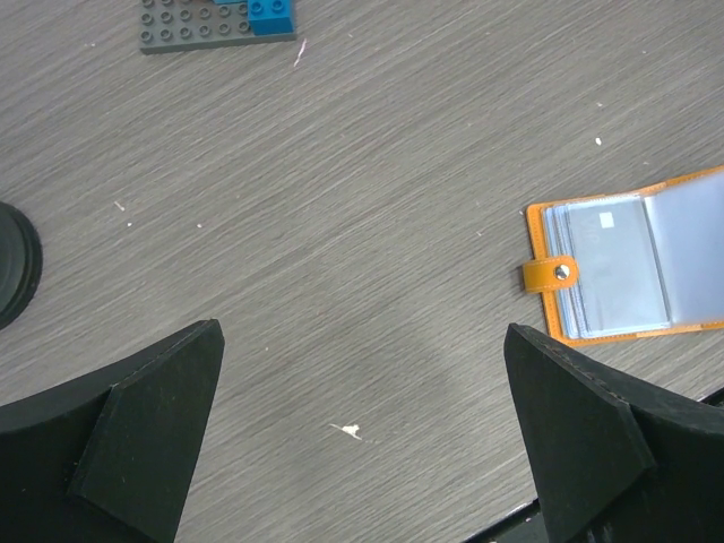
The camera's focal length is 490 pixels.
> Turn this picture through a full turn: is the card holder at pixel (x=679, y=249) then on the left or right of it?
right
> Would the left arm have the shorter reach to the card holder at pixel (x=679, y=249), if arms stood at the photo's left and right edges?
no
